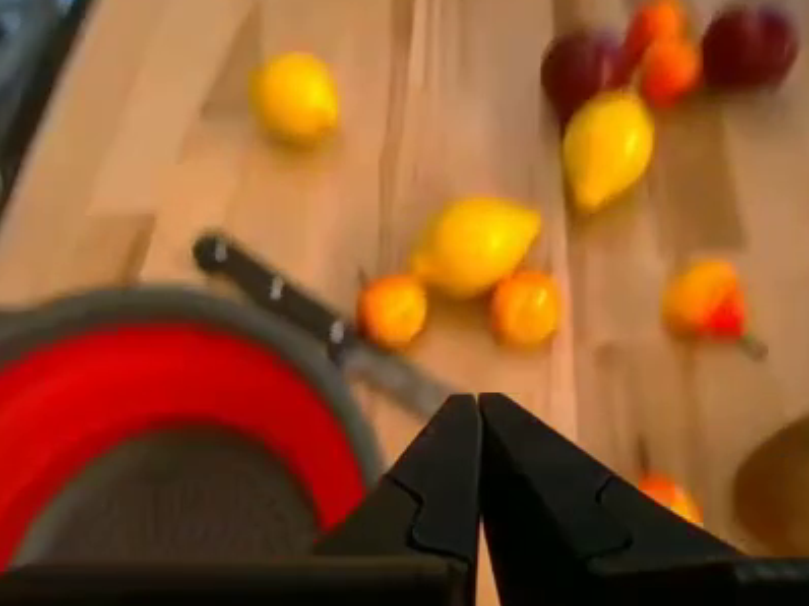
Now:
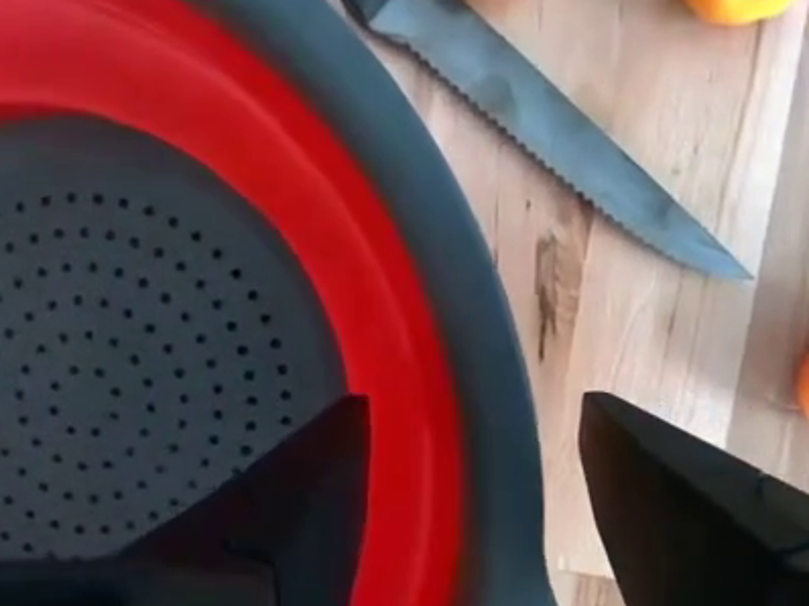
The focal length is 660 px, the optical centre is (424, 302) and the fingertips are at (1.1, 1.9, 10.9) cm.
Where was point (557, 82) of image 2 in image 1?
[444, 384]
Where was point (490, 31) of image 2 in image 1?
[404, 363]
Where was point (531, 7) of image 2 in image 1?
[426, 353]
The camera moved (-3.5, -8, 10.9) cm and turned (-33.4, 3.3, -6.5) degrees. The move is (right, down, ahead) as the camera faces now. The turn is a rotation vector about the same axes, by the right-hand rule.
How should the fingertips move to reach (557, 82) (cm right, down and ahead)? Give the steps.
Same point in image 1: (444, 384)
Lens distortion: small
Corrected for the turn = (444, 384) rotated by (33.4, -3.3, 6.5) degrees = (419, -24)
Parallax in x = 419 − 557 = -138 px
Pixels from centre = 419 − 424 = -5 px
Depth = (focal length × move right − pixels from centre × move ahead) ÷ parallax = (660 × (-3.5) − (-5) × 10.9) ÷ (-138) = (-2310 − (-54.5)) ÷ (-138) = -2255.5 ÷ (-138) = 16.3 cm
Right of the camera = (x − centre x) × depth ÷ focal length = (557 − 424) × 16.3 ÷ 660 = 3.3 cm
Down from the camera = (y − centre y) × depth ÷ focal length = (82 − 302) × 16.3 ÷ 660 = -5.4 cm
Offset = (right, down, depth) − fingertips = (3.3, -5.4, 16.3) − (1.1, 1.9, 10.9) = (2.2, -7.3, 5.4) cm
Would the fingertips close on that exact spot? no
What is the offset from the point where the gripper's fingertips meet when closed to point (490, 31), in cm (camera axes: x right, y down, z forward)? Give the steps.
Same point in image 1: (404, 363)
Lens distortion: small
Corrected for the turn = (404, 363) rotated by (33.4, -3.3, 6.5) degrees = (376, -56)
Parallax in x = 376 − 490 = -114 px
Pixels from centre = 376 − 424 = -48 px
Depth = (focal length × move right − pixels from centre × move ahead) ÷ parallax = (660 × (-3.5) − (-48) × 10.9) ÷ (-114) = (-2310 − (-523.2)) ÷ (-114) = -1786.8 ÷ (-114) = 15.7 cm
Right of the camera = (x − centre x) × depth ÷ focal length = (490 − 424) × 15.7 ÷ 660 = 1.6 cm
Down from the camera = (y − centre y) × depth ÷ focal length = (31 − 302) × 15.7 ÷ 660 = -6.4 cm
Offset = (right, down, depth) − fingertips = (1.6, -6.4, 15.7) − (1.1, 1.9, 10.9) = (0.5, -8.3, 4.8) cm
Would the fingertips close on that exact spot? no
